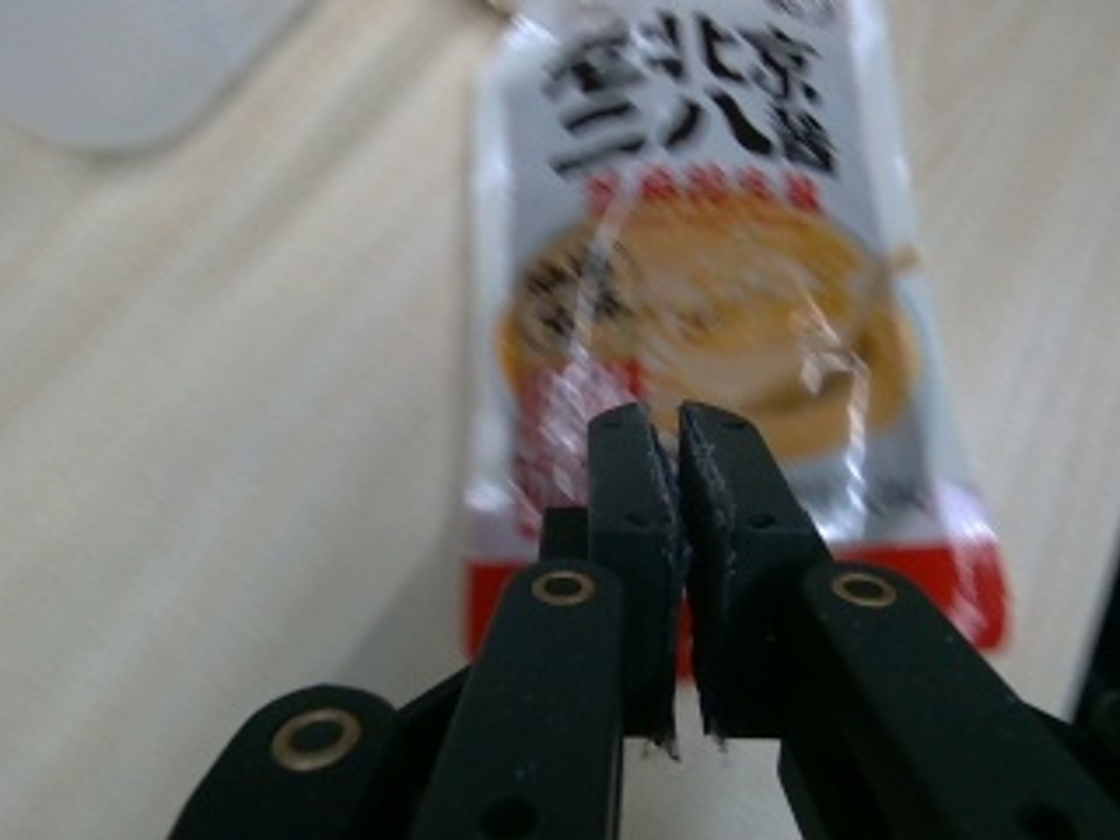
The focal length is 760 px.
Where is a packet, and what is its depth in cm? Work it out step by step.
Pixel: (698, 271)
Edges: (474, 323), (929, 323)
Apparent size = 929 - 474 = 455 px
Physical size: about 9.1 cm
Distance = focal length * physical size / apparent size = 760 * 9.1 / 455 = 15.2 cm
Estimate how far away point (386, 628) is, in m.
0.130
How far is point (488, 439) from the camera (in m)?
0.136
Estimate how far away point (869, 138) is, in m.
0.157
